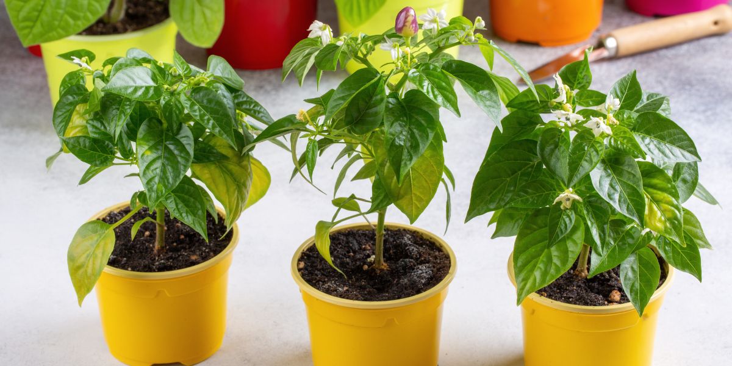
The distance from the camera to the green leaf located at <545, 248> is 860mm.
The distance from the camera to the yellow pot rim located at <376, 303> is 902mm.
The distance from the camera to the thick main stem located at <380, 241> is 947mm.
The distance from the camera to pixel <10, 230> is 1180mm.
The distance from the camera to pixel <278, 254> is 1163mm.
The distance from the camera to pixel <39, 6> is 497mm.
